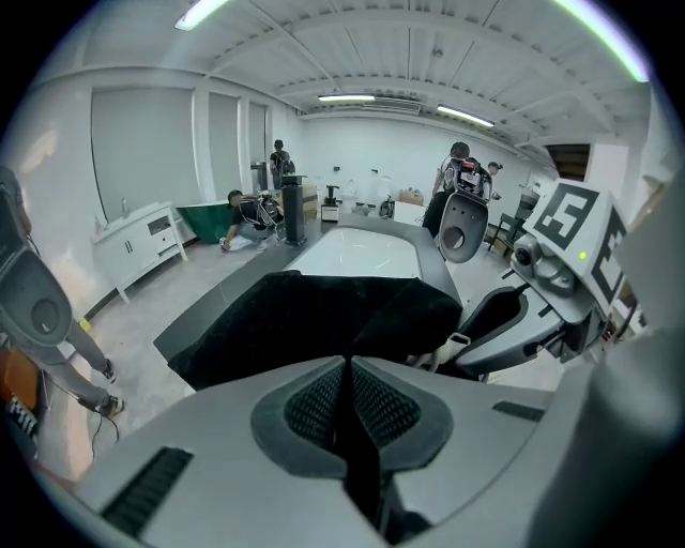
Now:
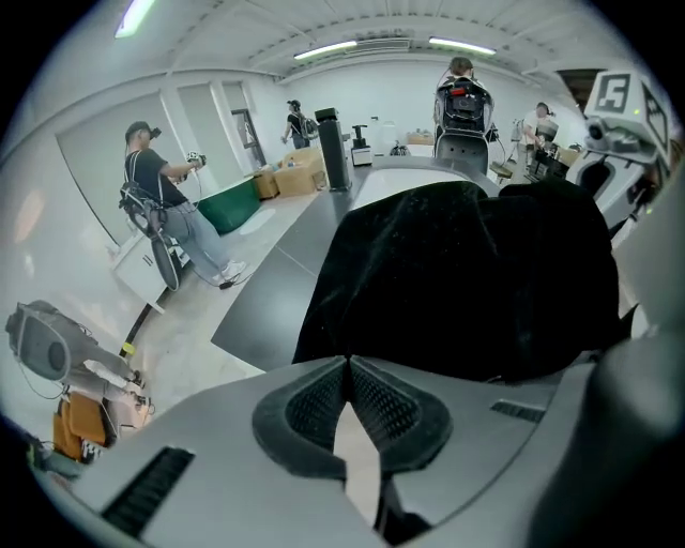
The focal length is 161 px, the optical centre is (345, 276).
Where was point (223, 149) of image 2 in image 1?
[231, 163]
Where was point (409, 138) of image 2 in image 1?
[400, 195]
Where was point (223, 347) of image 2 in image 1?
[162, 353]
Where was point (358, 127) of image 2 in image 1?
[331, 188]
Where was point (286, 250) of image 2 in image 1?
[224, 290]
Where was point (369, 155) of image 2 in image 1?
[337, 213]
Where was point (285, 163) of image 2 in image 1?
hidden
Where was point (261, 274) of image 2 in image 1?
[200, 305]
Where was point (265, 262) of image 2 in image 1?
[206, 296]
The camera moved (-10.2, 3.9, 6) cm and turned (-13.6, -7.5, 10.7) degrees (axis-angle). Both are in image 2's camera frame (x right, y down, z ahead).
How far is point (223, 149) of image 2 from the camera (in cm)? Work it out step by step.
Match in image 1: (231, 163)
Lens distortion: too large to triangulate
Depth by eye ≈ 200.1 cm
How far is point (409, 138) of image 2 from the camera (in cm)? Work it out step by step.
Match in image 1: (400, 195)
Lens distortion: too large to triangulate
Depth by eye ≈ 275.0 cm
